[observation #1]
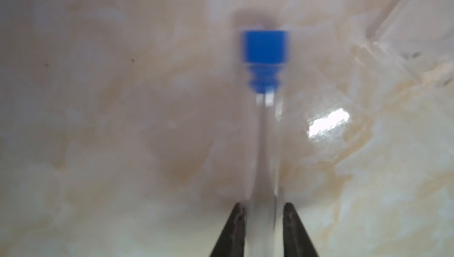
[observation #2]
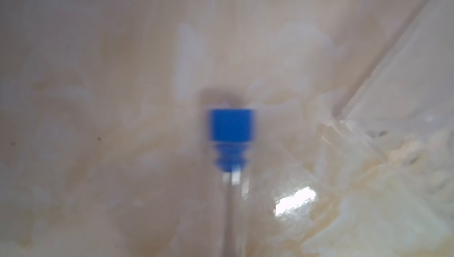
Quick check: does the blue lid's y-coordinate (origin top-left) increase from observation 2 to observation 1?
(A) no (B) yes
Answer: A
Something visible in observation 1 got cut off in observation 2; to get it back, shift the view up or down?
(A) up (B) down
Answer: B
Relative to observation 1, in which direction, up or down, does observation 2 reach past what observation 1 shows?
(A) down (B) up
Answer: B
